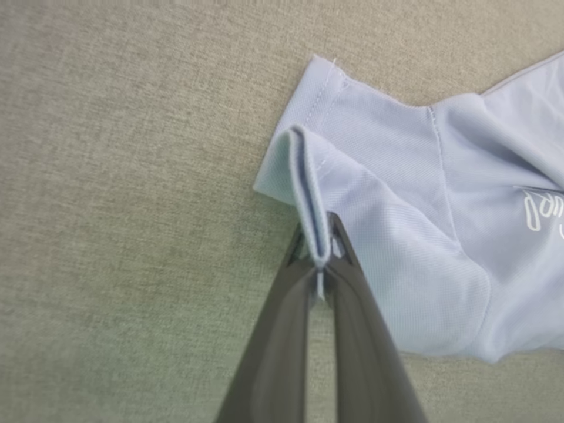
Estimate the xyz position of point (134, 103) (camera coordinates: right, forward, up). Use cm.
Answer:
(-5.8, 11.5, 4.3)

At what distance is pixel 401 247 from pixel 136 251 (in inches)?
4.15

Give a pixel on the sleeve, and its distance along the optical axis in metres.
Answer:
[357,146], 0.138 metres

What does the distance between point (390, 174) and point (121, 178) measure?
12.0 centimetres

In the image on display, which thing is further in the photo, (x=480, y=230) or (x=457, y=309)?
(x=480, y=230)

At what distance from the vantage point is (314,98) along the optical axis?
0.428 feet

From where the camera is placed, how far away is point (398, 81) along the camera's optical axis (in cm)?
14.7

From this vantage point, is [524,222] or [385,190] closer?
[385,190]

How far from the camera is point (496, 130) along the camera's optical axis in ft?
0.487

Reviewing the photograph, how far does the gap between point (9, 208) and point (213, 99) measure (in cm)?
8.3

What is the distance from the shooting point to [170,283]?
0.117 metres

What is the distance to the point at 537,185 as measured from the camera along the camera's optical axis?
0.523ft

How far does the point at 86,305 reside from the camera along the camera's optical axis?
4.32 inches

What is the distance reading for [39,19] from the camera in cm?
10.9

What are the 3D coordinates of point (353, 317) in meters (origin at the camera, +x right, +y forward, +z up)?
(0.017, 0.065, -0.024)

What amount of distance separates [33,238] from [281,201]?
9.1 cm

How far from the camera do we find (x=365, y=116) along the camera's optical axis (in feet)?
0.457

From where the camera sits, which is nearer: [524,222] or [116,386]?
[116,386]
